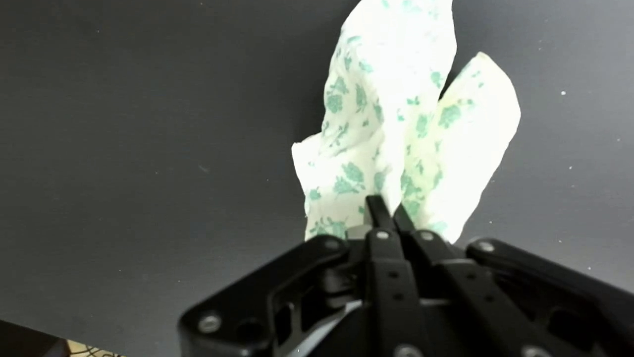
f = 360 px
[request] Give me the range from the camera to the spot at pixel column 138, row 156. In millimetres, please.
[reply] Around 354 millimetres.
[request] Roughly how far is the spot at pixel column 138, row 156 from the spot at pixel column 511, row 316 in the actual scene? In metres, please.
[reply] The distance is about 0.353 metres.
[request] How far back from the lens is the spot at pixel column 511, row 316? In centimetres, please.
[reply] 8.1 centimetres from the camera.
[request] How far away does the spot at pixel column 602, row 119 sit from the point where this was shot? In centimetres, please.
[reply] Estimated at 25.5 centimetres.
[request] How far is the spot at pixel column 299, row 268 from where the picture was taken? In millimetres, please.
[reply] Estimated at 106 millimetres.
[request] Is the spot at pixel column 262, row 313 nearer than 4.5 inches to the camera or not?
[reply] Yes.
